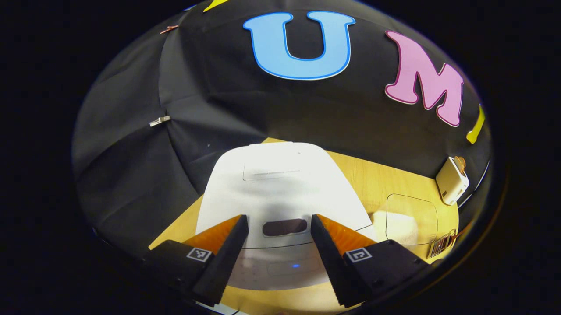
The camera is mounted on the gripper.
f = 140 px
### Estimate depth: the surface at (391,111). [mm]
Close to 308mm.

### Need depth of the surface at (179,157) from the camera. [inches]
23.7in or so.

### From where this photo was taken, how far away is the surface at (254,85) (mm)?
Close to 418mm.

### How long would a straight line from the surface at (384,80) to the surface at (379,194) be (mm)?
That's roughly 430mm.

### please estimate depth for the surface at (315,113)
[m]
The camera is 0.449m from the surface at (315,113).

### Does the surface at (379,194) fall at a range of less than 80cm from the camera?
yes

